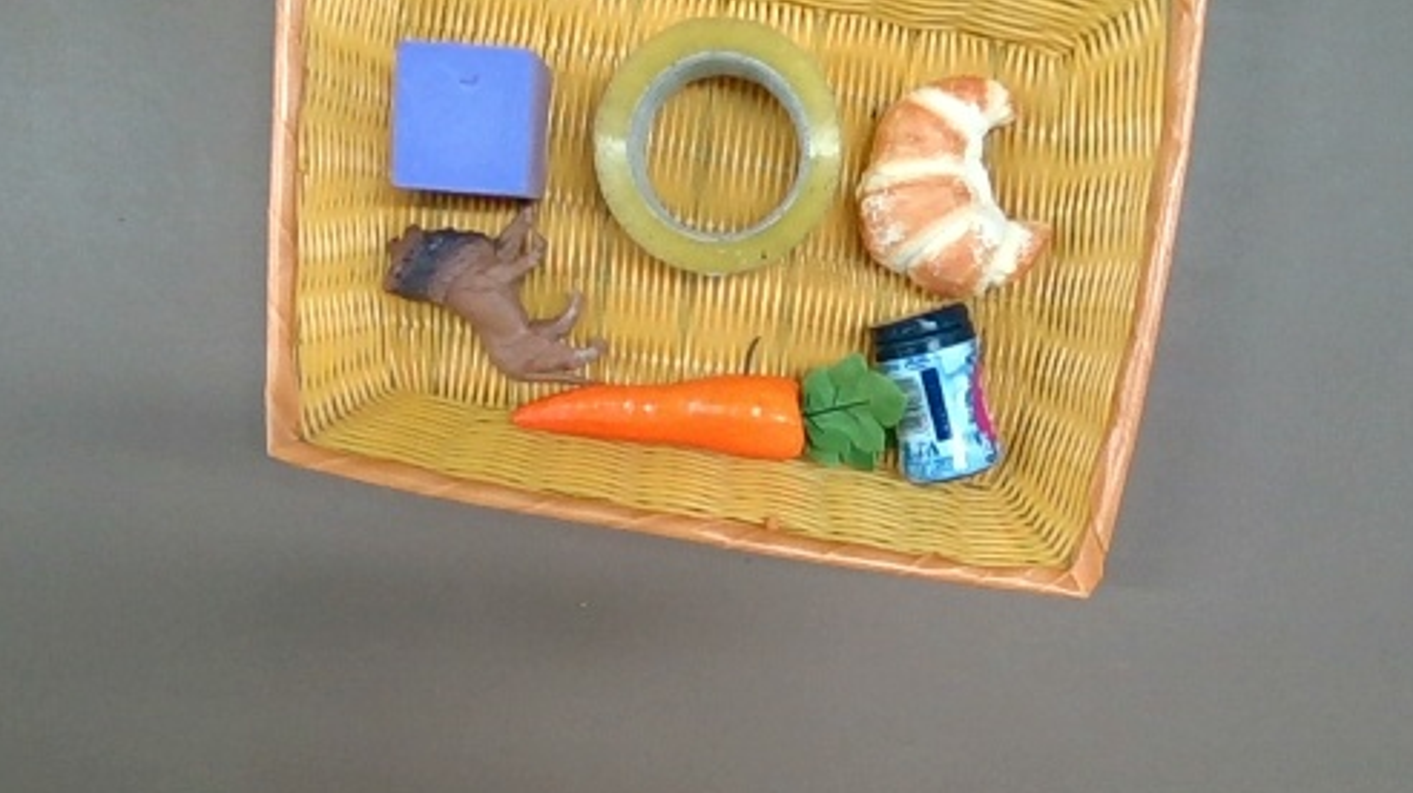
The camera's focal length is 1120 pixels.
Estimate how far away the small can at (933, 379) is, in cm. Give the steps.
Real span ≈ 7.8 cm
Opposite edges: (917, 316), (958, 478)
Apparent span = √((958 - 917)² + (478 - 316)²) = 167 px
Depth = focal length · real span / apparent span = 1120 · 7.8 / 167 = 52.3 cm
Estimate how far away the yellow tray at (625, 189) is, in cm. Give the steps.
Real span ≈ 39.5 cm
Opposite edges: (275, 136), (1166, 271)
Apparent span = √((1166 - 275)² + (271 - 136)²) = 901 px
Depth = focal length · real span / apparent span = 1120 · 39.5 / 901 = 49.1 cm
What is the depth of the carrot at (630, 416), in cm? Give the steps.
Real span ≈ 14.3 cm
Opposite edges: (512, 416), (802, 416)
Apparent span = 802 - 512 = 290 px
Depth = focal length · real span / apparent span = 1120 · 14.3 / 290 = 55.2 cm
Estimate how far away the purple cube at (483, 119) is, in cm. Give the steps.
Real span ≈ 6.6 cm
Opposite edges: (395, 113), (547, 124)
Apparent span = √((547 - 395)² + (124 - 113)²) = 152 px
Depth = focal length · real span / apparent span = 1120 · 6.6 / 152 = 48.6 cm
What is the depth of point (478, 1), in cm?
53.2
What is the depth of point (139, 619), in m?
0.603
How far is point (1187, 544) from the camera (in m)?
0.572
